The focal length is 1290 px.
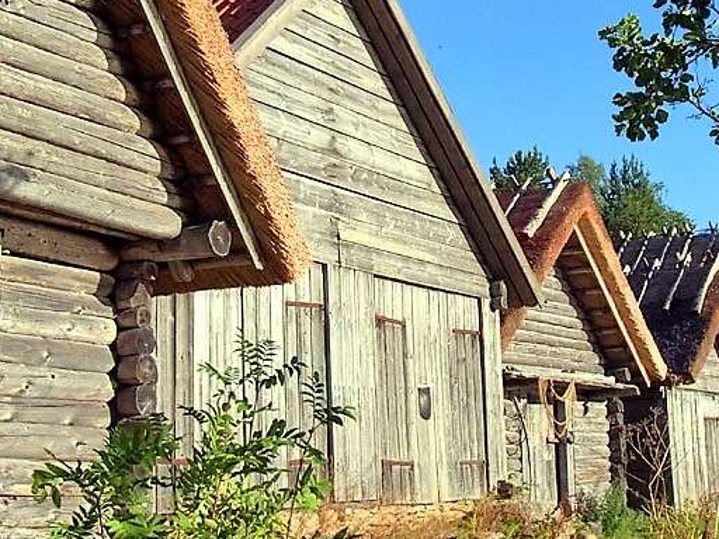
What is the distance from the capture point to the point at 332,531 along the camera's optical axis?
9.81 m

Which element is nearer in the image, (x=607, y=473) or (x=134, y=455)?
(x=134, y=455)

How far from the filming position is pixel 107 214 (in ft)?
24.9

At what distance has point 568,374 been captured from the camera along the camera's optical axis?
56.6ft

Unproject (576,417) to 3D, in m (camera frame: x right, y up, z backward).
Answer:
(3.06, -2.09, -18.11)

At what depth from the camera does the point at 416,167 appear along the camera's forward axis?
41.6 feet

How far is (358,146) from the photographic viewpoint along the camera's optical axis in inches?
470

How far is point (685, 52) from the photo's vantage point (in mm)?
6009

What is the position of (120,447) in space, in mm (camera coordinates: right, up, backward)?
(-735, -547, -4110)

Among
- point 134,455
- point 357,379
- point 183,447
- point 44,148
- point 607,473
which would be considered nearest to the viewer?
point 134,455

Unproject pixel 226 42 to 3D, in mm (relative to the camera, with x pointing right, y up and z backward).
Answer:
(-820, 1411, -8096)

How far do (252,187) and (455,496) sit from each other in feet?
18.3

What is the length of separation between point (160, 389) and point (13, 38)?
9.78 ft

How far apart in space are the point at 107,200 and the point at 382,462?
4843 mm

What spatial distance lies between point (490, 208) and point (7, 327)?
659 cm

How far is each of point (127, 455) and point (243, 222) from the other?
410 centimetres

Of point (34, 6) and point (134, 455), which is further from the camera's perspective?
point (34, 6)

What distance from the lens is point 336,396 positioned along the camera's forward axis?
11.2 metres

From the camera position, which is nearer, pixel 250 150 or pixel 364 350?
pixel 250 150

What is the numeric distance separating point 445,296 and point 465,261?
523 millimetres

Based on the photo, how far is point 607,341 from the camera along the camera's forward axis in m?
18.2

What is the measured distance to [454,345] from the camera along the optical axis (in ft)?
42.0

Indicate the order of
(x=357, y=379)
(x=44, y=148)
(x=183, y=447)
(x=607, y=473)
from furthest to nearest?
(x=607, y=473) → (x=357, y=379) → (x=183, y=447) → (x=44, y=148)
